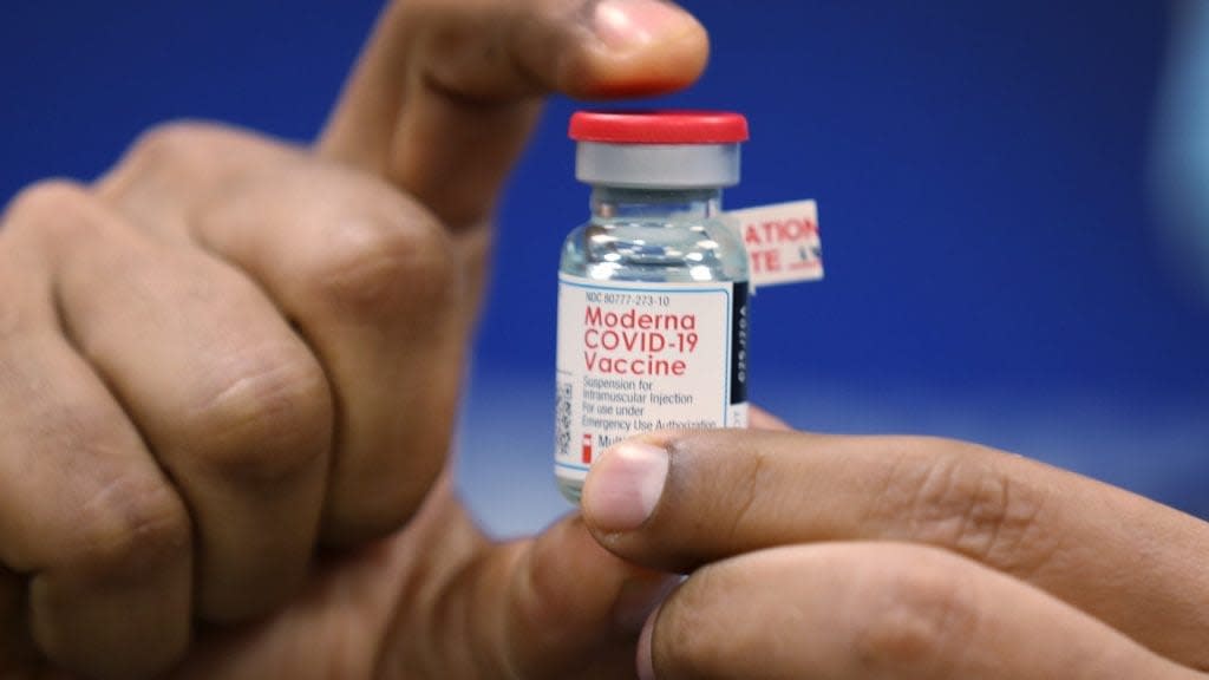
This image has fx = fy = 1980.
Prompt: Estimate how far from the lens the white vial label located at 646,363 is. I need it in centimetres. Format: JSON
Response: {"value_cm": 23.7}

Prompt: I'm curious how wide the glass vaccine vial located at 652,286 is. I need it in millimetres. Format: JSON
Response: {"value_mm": 23}

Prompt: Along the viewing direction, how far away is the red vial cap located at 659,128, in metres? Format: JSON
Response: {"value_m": 0.238}

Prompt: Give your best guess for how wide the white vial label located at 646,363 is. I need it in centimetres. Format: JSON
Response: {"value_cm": 2.5}

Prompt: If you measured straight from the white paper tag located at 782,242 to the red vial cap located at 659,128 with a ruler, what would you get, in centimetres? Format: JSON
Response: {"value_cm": 3.5}

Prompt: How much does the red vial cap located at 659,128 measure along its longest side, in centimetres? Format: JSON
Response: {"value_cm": 2.1}

